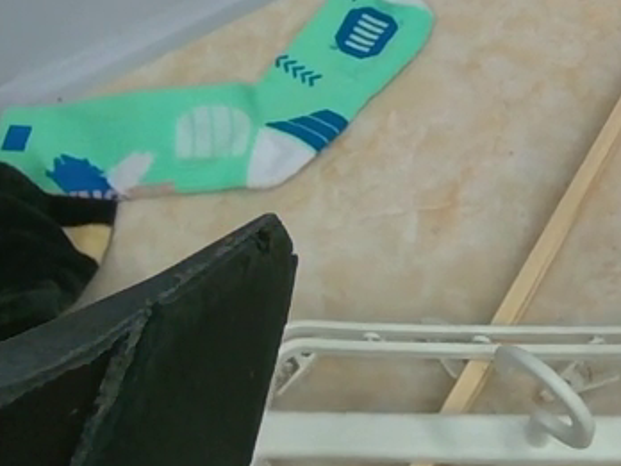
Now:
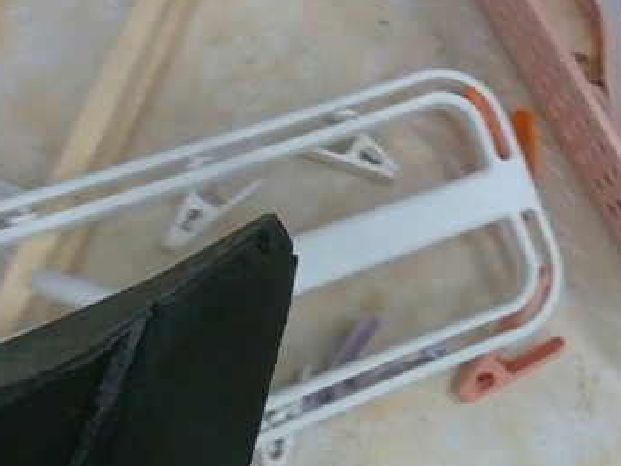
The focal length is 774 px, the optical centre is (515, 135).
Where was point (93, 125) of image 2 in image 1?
[520, 289]
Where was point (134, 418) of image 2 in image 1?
on the gripper
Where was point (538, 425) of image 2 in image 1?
out of view
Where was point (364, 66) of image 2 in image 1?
out of view
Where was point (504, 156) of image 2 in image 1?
out of view
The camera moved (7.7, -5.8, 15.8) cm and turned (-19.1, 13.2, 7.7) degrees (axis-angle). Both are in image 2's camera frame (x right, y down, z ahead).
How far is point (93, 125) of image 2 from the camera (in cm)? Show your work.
In image 1: (520, 289)
Lens distortion: small
Without the rotation = (520, 289) rotated by (19.1, -13.2, -7.7) degrees = (342, 39)
Parallax in x = 342 − 93 = 249 px
Pixels from centre = 342 − 515 = -173 px
Depth = (focal length × move right − pixels from centre × move ahead) / parallax = (774 × 7.7 − (-173) × 15.8) / 249 = (5959.8 − (-2733.4)) / 249 = 8693.2 / 249 = 34.9 cm
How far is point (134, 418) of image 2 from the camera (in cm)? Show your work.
In image 1: it moves with the camera, so can't triangulate
Depth by eye ≈ 8.8 cm
